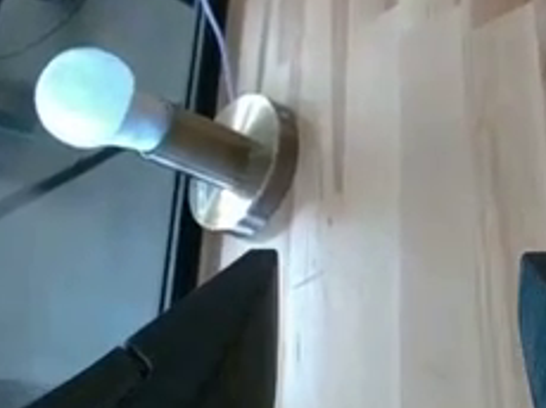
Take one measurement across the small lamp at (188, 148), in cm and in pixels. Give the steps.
True size ≈ 15.8 cm
Endpoints: (35, 105), (291, 178)
Size in pixels = √((291 − 35)² + (178 − 105)²) = 266 px
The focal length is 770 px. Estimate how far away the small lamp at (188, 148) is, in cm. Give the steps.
Depth = focal length × true size ÷ size in pixels = 770 × 15.8 ÷ 266 = 45.7 cm
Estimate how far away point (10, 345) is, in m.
2.896
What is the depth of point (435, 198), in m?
0.398
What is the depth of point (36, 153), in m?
3.378
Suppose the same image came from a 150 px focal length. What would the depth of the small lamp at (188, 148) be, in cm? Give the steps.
Depth = focal length × true size ÷ size in pixels = 150 × 15.8 ÷ 266 = 8.9 cm
